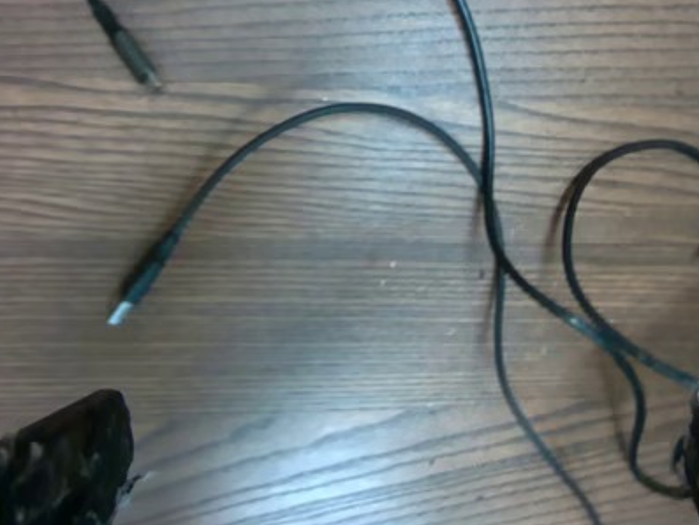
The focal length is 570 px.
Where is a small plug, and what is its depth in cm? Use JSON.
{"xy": [143, 275], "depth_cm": 25.7}
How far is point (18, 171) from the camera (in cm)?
25.3
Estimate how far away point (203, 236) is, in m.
0.27
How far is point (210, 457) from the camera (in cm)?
29.0
